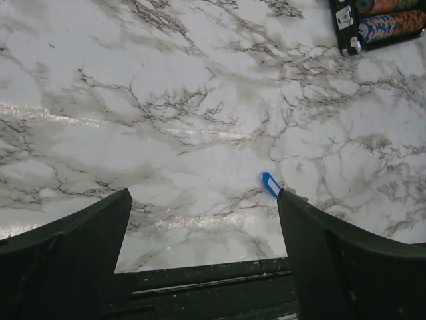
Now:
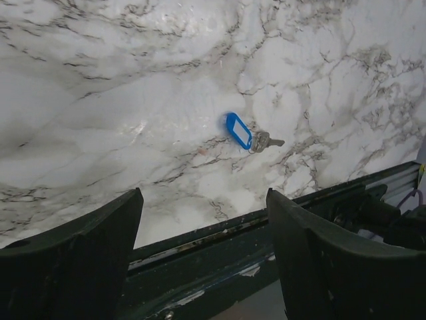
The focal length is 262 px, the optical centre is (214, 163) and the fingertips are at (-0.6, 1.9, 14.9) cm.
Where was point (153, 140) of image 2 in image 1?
[215, 184]
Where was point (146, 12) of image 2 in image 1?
[216, 112]
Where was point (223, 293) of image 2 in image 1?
out of view
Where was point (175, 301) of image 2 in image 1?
out of view
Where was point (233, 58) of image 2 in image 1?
[266, 138]
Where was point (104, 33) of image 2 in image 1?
[195, 122]
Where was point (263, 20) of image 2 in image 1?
[284, 116]
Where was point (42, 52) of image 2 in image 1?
[165, 130]
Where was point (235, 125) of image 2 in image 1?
[269, 181]
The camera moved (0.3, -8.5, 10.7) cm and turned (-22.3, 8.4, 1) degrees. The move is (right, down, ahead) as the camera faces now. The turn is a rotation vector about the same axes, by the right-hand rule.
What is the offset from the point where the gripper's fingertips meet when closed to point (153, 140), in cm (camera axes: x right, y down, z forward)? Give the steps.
Same point in image 1: (215, 184)
Lens distortion: small
Without the rotation = (215, 184) rotated by (22.3, -8.4, -1) degrees = (174, 79)
Disparity in y = 79 − 140 = -61 px
Pixels from centre = 79 − 163 = -84 px
Depth = (focal length × move down − pixels from centre × move ahead) / disparity = (262 × (-8.5) − (-84) × 10.7) / (-61) = (-2227 − (-898.8)) / (-61) = -1328.2 / (-61) = 21.8 cm
Right of the camera = (x − centre x) × depth / focal length = (153 − 214) × 21.8 / 262 = -5.1 cm
Down from the camera = (y − centre y) × depth / focal length = (140 − 163) × 21.8 / 262 = -1.9 cm
Offset = (right, down, depth) − fingertips = (-5.1, -1.9, 21.8) − (-0.6, 1.9, 14.9) = (-4.5, -3.8, 6.9) cm
Between the fingers? no
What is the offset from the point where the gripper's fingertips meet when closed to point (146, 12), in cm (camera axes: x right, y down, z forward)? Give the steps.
Same point in image 1: (216, 112)
Lens distortion: small, but there's too little parallax to triangulate reliably
Depth by eye ≈ 18.4 cm
Right of the camera ≈ -4.9 cm
Down from the camera ≈ -10.7 cm
Offset = (right, down, depth) − fingertips = (-4.9, -10.7, 18.4) − (-0.6, 1.9, 14.9) = (-4.3, -12.6, 3.5) cm
Between the fingers? no
